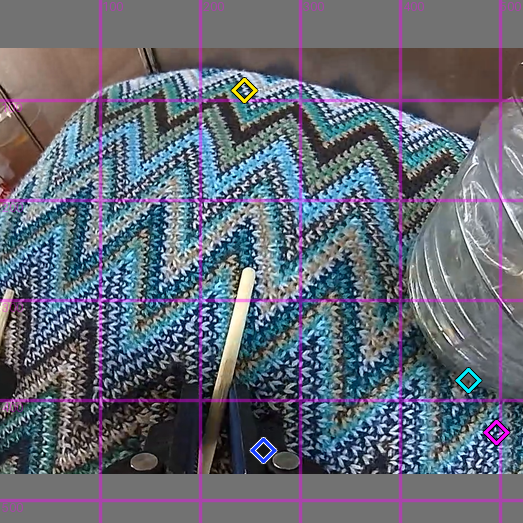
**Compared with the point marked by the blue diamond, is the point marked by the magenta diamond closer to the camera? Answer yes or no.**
No

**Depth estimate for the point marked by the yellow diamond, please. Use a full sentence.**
The picture puts the point marked by the yellow diamond at a depth of 198 millimeters.

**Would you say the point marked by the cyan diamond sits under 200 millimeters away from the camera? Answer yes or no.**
Yes

